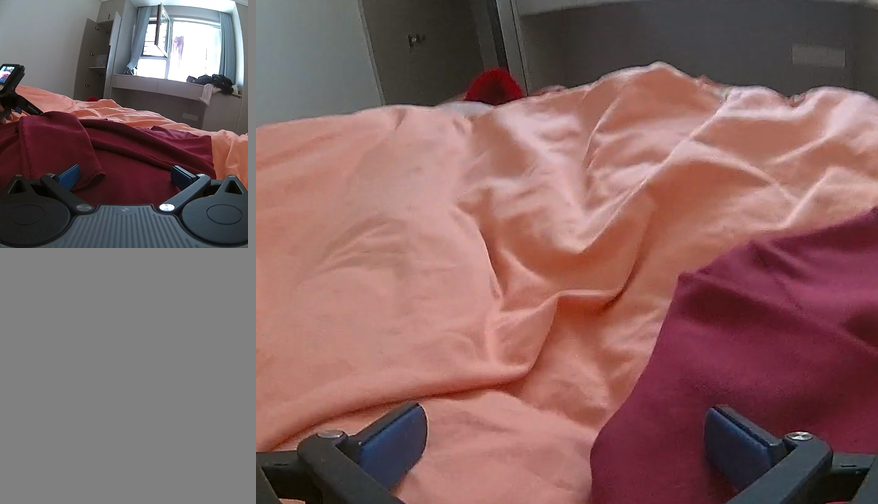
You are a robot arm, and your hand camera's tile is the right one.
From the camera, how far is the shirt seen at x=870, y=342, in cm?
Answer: 16.1 cm or so.
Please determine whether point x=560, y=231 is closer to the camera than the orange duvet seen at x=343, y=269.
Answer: No
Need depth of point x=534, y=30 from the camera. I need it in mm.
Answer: Point x=534, y=30 sits about 1741 mm away.
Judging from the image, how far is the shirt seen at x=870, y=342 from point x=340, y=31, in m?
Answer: Around 1.891 m.
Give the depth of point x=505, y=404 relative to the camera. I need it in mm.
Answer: It's 171 mm away.
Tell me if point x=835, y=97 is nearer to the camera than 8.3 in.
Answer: No
